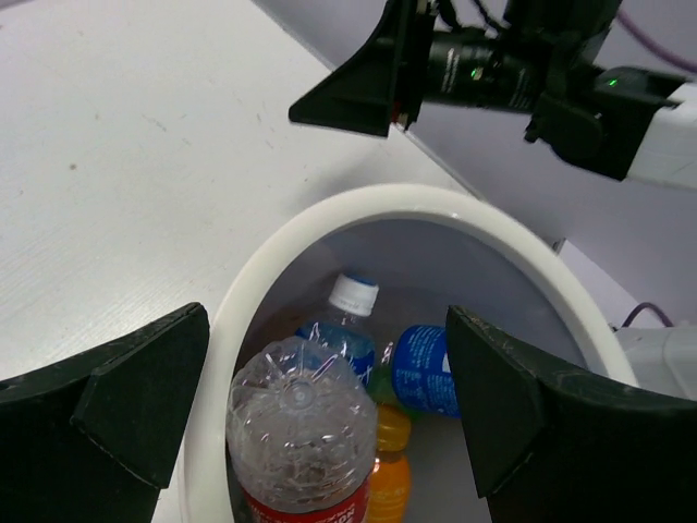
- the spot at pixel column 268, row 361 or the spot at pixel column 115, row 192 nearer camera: The spot at pixel column 268, row 361.
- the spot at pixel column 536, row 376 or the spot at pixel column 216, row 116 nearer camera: The spot at pixel column 536, row 376.
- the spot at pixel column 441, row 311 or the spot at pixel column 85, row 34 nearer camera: The spot at pixel column 441, row 311.
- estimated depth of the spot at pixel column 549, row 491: 7.4 cm.
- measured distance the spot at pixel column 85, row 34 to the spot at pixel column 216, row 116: 18.7 cm.
